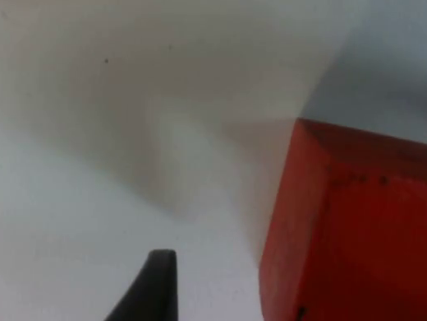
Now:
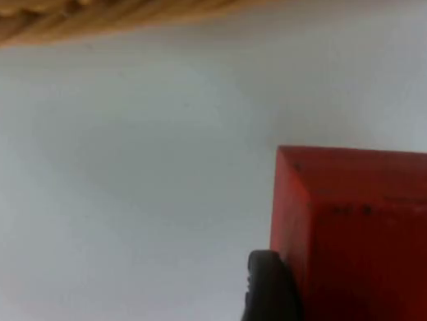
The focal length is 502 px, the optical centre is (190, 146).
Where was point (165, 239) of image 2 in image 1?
[95, 251]
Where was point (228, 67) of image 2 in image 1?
[175, 8]
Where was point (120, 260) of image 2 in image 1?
[34, 281]
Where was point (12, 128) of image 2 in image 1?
out of view
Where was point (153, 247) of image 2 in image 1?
[80, 263]
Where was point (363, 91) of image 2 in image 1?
[369, 41]
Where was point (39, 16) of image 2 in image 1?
out of view
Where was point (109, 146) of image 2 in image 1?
[7, 127]
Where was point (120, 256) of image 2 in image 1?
[34, 276]
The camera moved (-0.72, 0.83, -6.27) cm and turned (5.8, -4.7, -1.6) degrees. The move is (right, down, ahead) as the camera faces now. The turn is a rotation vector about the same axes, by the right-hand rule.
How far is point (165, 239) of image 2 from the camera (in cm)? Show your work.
Same point in image 1: (95, 251)
Lens distortion: small
Without the rotation = (95, 251) rotated by (-5.8, 4.7, 1.6) degrees = (132, 302)
Disparity in y = 302 − 239 = 63 px
Pixels from centre = 302 − 146 = 156 px
Depth = (focal length × move down − pixels from centre × move ahead) ÷ disparity = (502 × 0.83 − 156 × (-6.27)) ÷ 63 = (416.66 − (-978.12)) ÷ 63 = 1394.78 ÷ 63 = 22.1 cm
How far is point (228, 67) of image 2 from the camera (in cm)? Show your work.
Same point in image 1: (175, 8)
Lens distortion: small
Without the rotation = (175, 8) rotated by (-5.8, 4.7, 1.6) degrees = (219, 61)
Disparity in x = 219 − 228 = -9 px, too small to triangulate
Depth ≈ 20.5 cm
